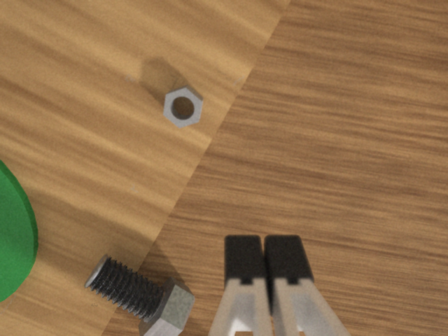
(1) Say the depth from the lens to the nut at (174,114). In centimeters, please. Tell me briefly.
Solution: 13.2 centimeters.
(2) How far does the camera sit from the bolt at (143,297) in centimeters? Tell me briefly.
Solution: 14.9 centimeters from the camera.
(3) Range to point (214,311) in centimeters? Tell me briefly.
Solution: It's roughly 17.4 centimeters from the lens.
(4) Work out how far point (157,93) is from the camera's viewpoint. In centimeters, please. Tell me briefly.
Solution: 13.4 centimeters, roughly.
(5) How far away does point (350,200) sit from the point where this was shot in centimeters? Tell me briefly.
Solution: Maybe 15.0 centimeters.
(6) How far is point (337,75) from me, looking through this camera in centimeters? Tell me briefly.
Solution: I'd estimate 13.1 centimeters.
